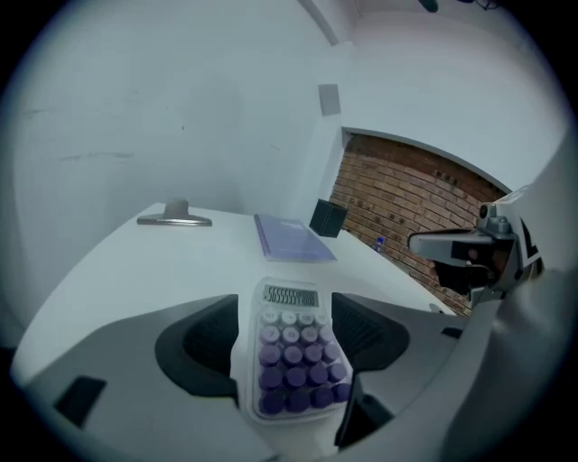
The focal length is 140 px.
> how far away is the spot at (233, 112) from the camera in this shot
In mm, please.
About 481 millimetres.
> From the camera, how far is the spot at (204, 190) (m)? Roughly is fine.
0.56 metres or so.
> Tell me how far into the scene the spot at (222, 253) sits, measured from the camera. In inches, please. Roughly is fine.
Around 10 inches.
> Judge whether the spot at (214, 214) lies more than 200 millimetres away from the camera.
yes
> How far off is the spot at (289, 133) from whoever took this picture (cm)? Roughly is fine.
78 centimetres from the camera.
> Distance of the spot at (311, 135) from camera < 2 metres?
yes
